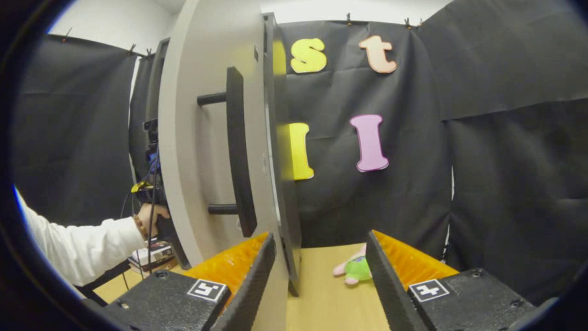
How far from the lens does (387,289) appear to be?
0.080 metres

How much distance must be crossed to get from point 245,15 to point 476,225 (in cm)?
121.4

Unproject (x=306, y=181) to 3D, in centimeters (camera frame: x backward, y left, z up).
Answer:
(-93.3, -5.6, -8.0)

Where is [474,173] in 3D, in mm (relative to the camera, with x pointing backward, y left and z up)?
(-671, -809, -58)

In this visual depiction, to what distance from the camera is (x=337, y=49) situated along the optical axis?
2.933 feet

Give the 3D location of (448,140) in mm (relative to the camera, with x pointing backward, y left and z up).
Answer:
(-804, -753, 133)

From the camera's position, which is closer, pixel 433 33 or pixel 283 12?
pixel 433 33

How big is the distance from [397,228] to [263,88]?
36.99 inches

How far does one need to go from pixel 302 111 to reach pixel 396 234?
0.843m

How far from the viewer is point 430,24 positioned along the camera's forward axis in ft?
2.247

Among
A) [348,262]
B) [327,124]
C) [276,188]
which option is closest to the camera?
[276,188]

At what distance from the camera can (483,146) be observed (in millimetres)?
606

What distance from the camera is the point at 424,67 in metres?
0.814

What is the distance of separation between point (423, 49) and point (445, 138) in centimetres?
58.2

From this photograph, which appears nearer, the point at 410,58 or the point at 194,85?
the point at 194,85

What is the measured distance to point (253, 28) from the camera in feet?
1.072

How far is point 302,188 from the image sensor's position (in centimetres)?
93.6

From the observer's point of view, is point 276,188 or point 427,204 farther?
point 427,204

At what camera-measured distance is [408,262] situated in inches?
3.55

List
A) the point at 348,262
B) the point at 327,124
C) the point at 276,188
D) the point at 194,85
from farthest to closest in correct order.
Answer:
the point at 327,124 > the point at 348,262 > the point at 276,188 > the point at 194,85

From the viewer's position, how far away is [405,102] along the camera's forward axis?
2.819ft

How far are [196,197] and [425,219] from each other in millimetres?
1080

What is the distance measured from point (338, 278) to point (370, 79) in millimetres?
1001
